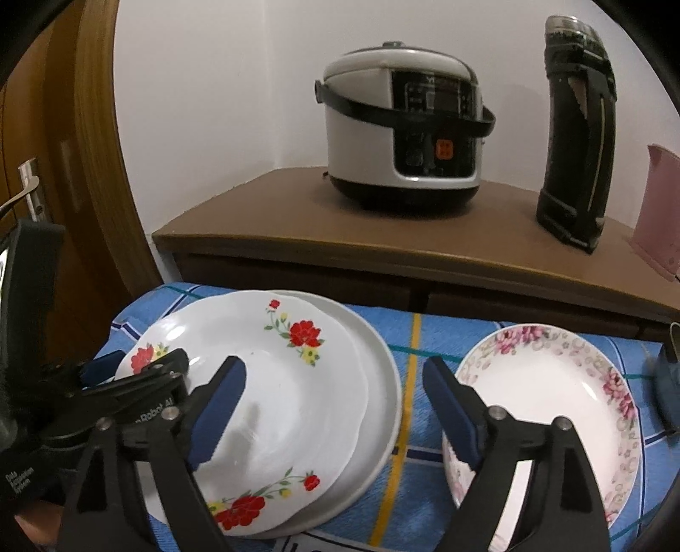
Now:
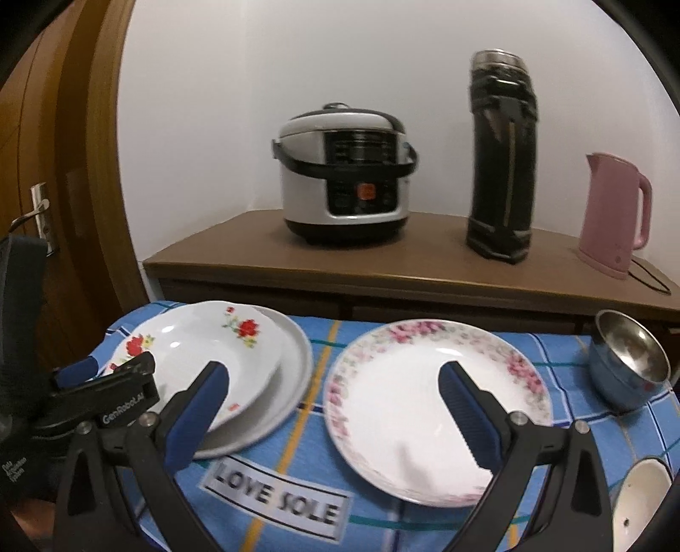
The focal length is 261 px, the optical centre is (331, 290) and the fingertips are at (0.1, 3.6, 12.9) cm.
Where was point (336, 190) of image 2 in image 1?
[407, 143]
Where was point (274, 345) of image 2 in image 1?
[346, 362]
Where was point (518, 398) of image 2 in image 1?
[611, 423]
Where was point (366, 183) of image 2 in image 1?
[442, 138]
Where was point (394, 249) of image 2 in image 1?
[468, 223]
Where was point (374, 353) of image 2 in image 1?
[479, 370]
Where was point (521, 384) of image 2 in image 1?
[613, 406]
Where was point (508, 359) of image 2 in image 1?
[605, 376]
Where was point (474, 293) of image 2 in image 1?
[564, 288]
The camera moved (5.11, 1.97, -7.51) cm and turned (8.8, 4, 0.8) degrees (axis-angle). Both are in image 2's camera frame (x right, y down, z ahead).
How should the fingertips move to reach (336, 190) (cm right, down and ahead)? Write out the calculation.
In image 1: (407, 143)
Lens distortion: too large to triangulate
Depth ~ 32.3 cm
Right of the camera ~ 0.6 cm
Down from the camera ~ -13.0 cm
From the fingertips = (right, down, depth) - fingertips = (0.6, -13.0, 32.3) - (0.1, 3.6, 12.9) = (0.5, -16.6, 19.4) cm
Would closing now pinch that exact spot? no
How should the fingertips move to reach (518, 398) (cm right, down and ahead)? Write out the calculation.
In image 1: (611, 423)
Lens distortion: too large to triangulate
Depth ~ 15.7 cm
Right of the camera ~ 15.1 cm
Down from the camera ~ 8.8 cm
From the fingertips = (right, down, depth) - fingertips = (15.1, 8.8, 15.7) - (0.1, 3.6, 12.9) = (15.0, 5.2, 2.8) cm
Would closing now pinch that exact spot? no
